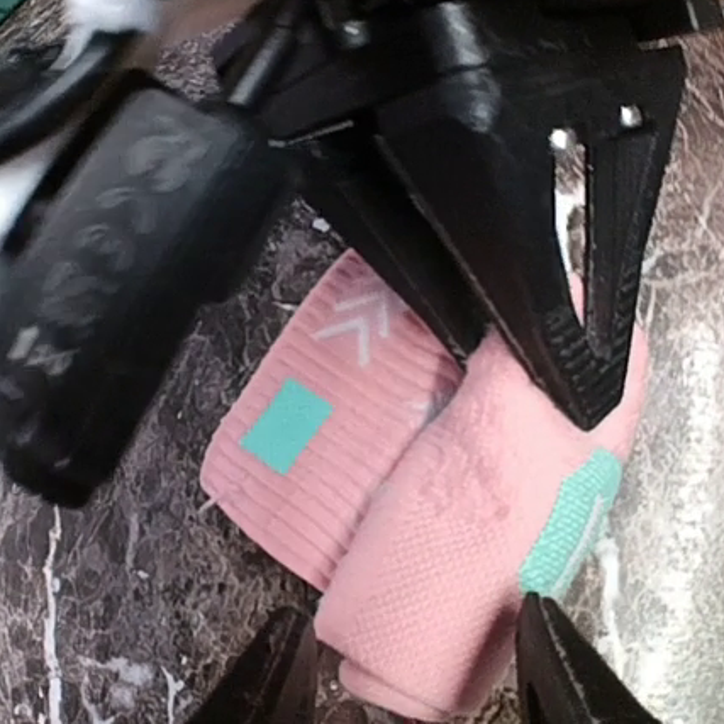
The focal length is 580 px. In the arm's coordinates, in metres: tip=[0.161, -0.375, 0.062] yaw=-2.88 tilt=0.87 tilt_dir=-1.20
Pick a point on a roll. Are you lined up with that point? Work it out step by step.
Roll: at (468, 565)
Going straight down, the gripper lands at: (419, 620)
Error right in the image ≈ 0.009 m
Error up in the image ≈ 0.010 m
Image right, in the arm's axes = (cos(yaw), sin(yaw)) = (cos(-2.88), sin(-2.88)) = (-0.966, -0.259)
Image up, in the arm's axes = (-sin(yaw), cos(yaw)) = (0.259, -0.966)
Move = error right × image right + error up × image up = 0.009 × (-0.966, -0.259) + 0.010 × (0.259, -0.966) = (-0.006, -0.012) m
Goal = tip + move = (0.161, -0.375) + (-0.006, -0.012) = (0.155, -0.387) m
Distance to move = √((-0.006)² + (-0.012)²) = 0.013 m
Lined up (within 0.02 m)? 0.013 < 0.02, so yes
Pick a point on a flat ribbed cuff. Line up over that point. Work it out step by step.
Flat ribbed cuff: at (321, 428)
Going straight down, the gripper lands at: (419, 620)
Error right in the image ≈ -0.026 m
Error up in the image ≈ 0.044 m
Image right, in the arm's axes = (cos(yaw), sin(yaw)) = (cos(-2.88), sin(-2.88)) = (-0.966, -0.259)
Image up, in the arm's axes = (-sin(yaw), cos(yaw)) = (0.259, -0.966)
Move = error right × image right + error up × image up = -0.026 × (-0.966, -0.259) + 0.044 × (0.259, -0.966) = (0.037, -0.036) m
Goal = tip + move = (0.161, -0.375) + (0.037, -0.036) = (0.198, -0.411) m
Distance to move = √(0.037² + (-0.036)²) = 0.052 m
Already lined up (within 0.02 m)? 0.052 ≥ 0.02, so no
